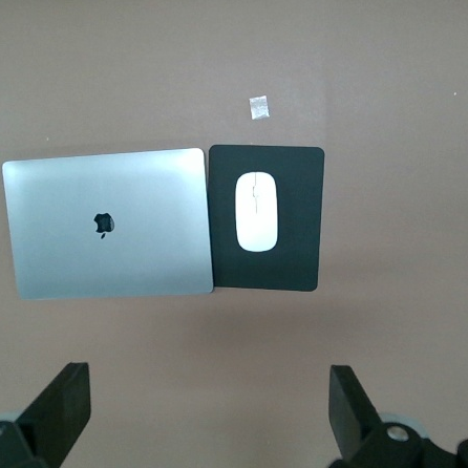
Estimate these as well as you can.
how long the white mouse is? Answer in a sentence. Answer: I'd put the white mouse at 11.3 cm.
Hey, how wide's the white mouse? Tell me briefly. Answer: About 5.8 cm, judging by the image.
